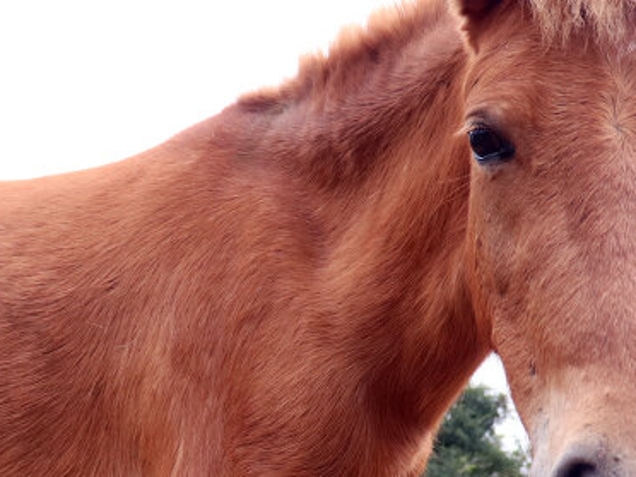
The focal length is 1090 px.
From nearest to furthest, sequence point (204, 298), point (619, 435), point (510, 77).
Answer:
point (619, 435) → point (510, 77) → point (204, 298)

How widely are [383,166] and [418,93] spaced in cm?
20

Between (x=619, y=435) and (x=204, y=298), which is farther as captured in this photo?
(x=204, y=298)

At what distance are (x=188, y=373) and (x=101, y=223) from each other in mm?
695

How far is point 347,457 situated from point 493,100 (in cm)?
78

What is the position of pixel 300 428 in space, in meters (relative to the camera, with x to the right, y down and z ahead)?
(-0.04, 0.40, 2.26)

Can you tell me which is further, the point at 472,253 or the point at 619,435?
the point at 472,253

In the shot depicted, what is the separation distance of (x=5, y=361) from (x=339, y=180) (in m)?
1.05

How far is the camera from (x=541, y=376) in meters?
1.93

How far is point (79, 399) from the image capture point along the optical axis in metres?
2.73

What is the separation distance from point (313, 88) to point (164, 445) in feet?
3.40

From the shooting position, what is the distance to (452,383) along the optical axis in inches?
96.0

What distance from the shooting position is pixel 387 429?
2361 mm

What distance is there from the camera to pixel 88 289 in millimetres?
2842

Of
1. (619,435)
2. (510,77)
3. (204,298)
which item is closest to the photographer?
(619,435)

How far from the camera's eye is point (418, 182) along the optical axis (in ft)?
8.14

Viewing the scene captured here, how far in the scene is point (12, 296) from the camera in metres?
3.01

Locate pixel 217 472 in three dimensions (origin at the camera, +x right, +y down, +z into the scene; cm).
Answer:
(-21, 50, 230)

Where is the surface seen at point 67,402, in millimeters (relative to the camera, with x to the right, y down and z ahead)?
(-650, 425, 2751)

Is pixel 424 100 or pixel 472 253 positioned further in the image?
pixel 424 100

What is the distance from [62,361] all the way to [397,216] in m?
0.98

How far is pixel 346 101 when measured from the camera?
2.77m

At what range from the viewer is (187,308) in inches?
101
